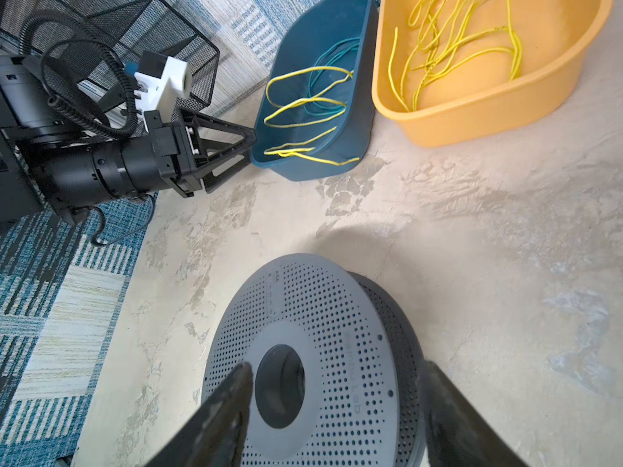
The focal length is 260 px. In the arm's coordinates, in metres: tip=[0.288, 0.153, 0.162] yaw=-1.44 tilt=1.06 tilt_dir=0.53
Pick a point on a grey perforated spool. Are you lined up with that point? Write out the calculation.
Grey perforated spool: pixel (330, 302)
Going straight down, the gripper lands at: (442, 375)
Offset right in the picture ≈ -0.057 m
Offset up in the picture ≈ 0.048 m
Picture right, in the arm's axes = (cos(yaw), sin(yaw)) = (cos(-1.44), sin(-1.44)) = (0.130, -0.991)
Picture up, in the arm's axes = (-sin(yaw), cos(yaw)) = (0.991, 0.130)
Move = offset right × picture right + offset up × picture up = -0.057 × (0.130, -0.991) + 0.048 × (0.991, 0.130) = (0.040, 0.063) m
Goal = tip + move = (0.288, 0.153) + (0.040, 0.063) = (0.328, 0.216) m
Distance to move = √(0.040² + 0.063²) = 0.075 m
Lined up (within 0.02 m)? 0.075 ≥ 0.02, so no
